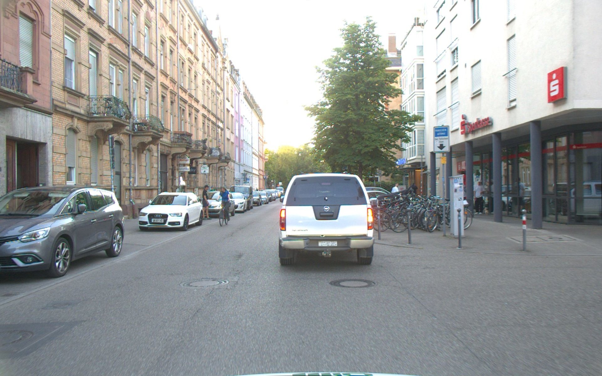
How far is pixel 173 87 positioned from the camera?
36293 mm

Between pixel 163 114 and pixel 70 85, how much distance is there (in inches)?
523

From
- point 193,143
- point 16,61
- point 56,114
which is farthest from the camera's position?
point 193,143

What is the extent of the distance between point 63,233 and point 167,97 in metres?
26.5

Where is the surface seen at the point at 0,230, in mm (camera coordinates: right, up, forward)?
(-5282, -743, 8749)

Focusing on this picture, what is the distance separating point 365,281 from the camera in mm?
8454

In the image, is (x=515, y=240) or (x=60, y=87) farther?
(x=60, y=87)

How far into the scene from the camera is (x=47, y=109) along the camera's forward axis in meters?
18.0

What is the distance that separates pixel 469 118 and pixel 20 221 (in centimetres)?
1775

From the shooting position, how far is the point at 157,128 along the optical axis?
28.0 m

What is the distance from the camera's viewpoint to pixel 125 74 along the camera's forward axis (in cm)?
2649

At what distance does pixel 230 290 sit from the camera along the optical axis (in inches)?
303

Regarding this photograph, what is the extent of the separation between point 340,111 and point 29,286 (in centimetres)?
3124

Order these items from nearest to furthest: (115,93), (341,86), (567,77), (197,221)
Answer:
(567,77) < (197,221) < (115,93) < (341,86)

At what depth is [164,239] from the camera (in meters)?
16.6

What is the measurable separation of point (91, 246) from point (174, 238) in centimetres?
611

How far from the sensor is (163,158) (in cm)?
3421

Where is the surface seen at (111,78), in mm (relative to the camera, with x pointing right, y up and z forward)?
(-9314, 4842, 24218)

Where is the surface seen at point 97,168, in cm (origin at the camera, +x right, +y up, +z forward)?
(-947, 72, 2298)

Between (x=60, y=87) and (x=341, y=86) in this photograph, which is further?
(x=341, y=86)

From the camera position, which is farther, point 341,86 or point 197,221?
point 341,86

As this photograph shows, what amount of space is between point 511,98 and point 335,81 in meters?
20.5

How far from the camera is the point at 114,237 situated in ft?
39.5
